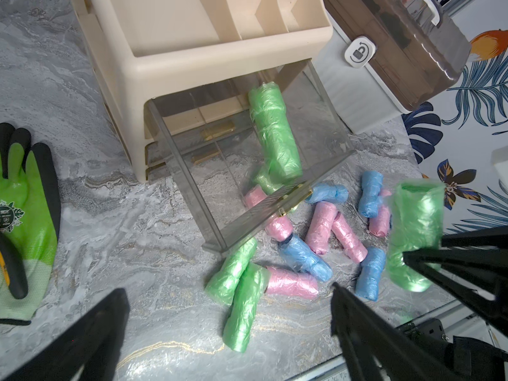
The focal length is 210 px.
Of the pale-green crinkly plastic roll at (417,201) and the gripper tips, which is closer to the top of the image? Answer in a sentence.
The pale-green crinkly plastic roll at (417,201) is closer to the top edge than the gripper tips.
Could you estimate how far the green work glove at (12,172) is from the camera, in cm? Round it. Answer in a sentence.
It's 28 centimetres away.
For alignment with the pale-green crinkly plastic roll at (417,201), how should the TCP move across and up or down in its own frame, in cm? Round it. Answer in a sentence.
In the gripper's frame, pointing the fingers straight at the pale-green crinkly plastic roll at (417,201) calls for a shift of 18 centimetres right and 2 centimetres down.
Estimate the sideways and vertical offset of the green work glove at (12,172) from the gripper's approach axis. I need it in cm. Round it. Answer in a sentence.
Aligning the claw with the green work glove at (12,172) in the end effector's frame takes 29 centimetres left and 3 centimetres down.
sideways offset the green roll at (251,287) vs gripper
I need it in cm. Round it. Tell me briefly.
Roughly 3 centimetres right for the green roll at (251,287).
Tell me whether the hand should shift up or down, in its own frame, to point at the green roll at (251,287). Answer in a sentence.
In the end effector's frame, pointing straight at the green roll at (251,287) requires the gripper to move down.
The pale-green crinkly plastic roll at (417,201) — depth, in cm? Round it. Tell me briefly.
Roughly 21 centimetres.
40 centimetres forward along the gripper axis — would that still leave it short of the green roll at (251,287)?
No.
